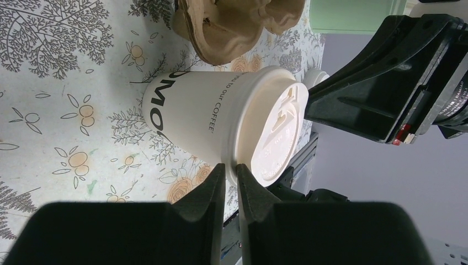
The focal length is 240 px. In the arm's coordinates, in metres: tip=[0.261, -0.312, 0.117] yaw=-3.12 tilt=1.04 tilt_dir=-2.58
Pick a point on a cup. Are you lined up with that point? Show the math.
Cup: pixel (228, 114)
Spot straight below the gripper: (230, 164)
Error right in the picture ≈ 0.007 m
Error up in the picture ≈ 0.030 m
Picture right, in the arm's axes = (cos(yaw), sin(yaw)) = (cos(-3.12), sin(-3.12)) = (-1.000, -0.022)
Picture up, in the arm's axes = (-sin(yaw), cos(yaw)) = (0.022, -1.000)
Move = error right × picture right + error up × picture up = 0.007 × (-1.000, -0.022) + 0.030 × (0.022, -1.000) = (-0.006, -0.030) m
Target = tip + move = (0.261, -0.312) + (-0.006, -0.030) = (0.255, -0.342) m
Length of the move = √((-0.006)² + (-0.030)²) = 0.031 m
Lined up (within 0.02 m)? 0.031 ≥ 0.02, so no
